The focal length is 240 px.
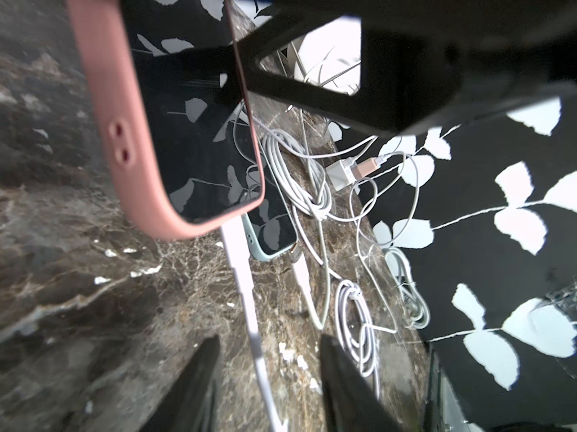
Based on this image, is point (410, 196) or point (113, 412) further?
point (410, 196)

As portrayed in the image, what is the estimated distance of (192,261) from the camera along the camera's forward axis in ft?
0.496

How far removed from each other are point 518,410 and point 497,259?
281 millimetres

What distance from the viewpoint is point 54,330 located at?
8.8 centimetres

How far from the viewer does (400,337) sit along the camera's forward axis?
43.8cm

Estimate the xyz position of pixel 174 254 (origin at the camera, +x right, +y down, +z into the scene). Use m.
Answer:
(-0.070, 0.022, 0.143)

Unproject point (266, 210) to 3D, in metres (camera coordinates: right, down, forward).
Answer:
(-0.022, -0.005, 0.229)

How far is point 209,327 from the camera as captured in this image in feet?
0.473

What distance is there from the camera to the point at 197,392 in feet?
0.222

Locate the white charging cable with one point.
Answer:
(247, 292)

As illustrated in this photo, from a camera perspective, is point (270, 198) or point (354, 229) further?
point (354, 229)

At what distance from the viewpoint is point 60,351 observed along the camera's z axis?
0.087 meters

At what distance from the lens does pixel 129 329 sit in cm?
10.9

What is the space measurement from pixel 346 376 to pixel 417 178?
63.5cm

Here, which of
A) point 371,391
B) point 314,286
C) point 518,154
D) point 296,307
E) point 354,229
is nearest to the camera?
point 371,391

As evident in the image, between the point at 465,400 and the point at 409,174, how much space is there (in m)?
0.485

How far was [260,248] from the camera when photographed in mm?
199

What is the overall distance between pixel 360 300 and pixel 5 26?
1.233ft
